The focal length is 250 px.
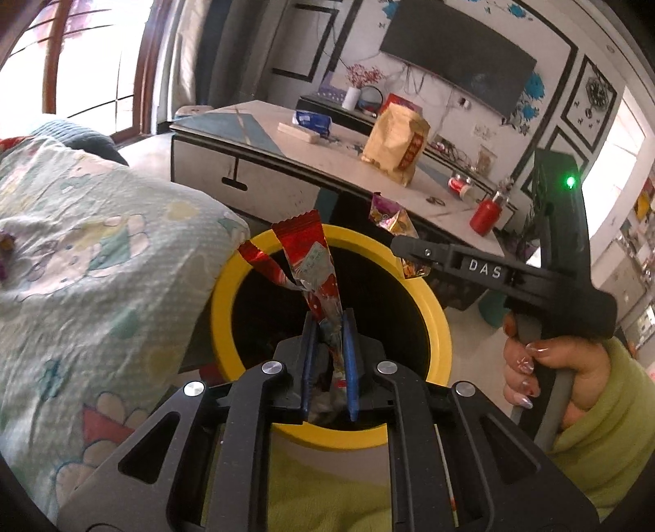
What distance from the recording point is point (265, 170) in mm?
732

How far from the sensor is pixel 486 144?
5.714ft

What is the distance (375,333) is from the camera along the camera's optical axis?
377 mm

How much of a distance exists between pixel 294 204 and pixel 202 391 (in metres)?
0.77

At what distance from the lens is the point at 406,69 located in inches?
62.97

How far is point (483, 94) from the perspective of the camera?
1.45 m

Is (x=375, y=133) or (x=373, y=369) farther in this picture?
(x=375, y=133)

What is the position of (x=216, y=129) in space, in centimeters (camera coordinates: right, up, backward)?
(-38.0, 44.9, -71.8)

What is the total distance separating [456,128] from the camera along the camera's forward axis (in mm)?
1774

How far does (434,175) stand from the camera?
112.5 centimetres

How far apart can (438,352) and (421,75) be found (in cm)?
223.3

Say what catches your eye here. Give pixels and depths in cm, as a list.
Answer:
- red wrapper (313, 266): 11.0 cm
- yellow-rimmed bin (223, 295): 22.1 cm

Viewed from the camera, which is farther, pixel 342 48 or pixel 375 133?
pixel 342 48

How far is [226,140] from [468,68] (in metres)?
2.01

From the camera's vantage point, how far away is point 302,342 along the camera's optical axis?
0.10 meters

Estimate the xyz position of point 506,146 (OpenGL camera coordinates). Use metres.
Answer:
(1.602, 1.028, -1.671)

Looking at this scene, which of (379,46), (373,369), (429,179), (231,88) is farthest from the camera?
(231,88)

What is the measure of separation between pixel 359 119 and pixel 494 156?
127.4 centimetres
